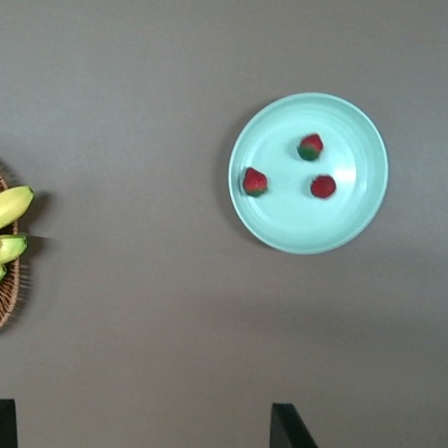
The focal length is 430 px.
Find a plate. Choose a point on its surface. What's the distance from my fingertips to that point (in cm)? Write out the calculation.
Where the fingertips would meet: pixel (143, 427), depth: about 16.4 cm
Plate: pixel (297, 222), depth: about 57.6 cm
Ahead = object depth - fingertip depth = 57.6 - 16.4 = 41.2 cm
Right of the fingertips: about 17.9 cm
Down from the fingertips: about -11.7 cm
Distance = sqrt(ahead^2 + right^2 + down^2) = sqrt(41.2^2 + 17.9^2 + (-11.7)^2) = 46.4 cm
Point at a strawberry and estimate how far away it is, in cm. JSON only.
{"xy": [310, 148], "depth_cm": 53.2}
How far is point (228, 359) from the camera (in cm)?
62.3
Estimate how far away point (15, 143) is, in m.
0.58
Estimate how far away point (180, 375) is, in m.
0.63
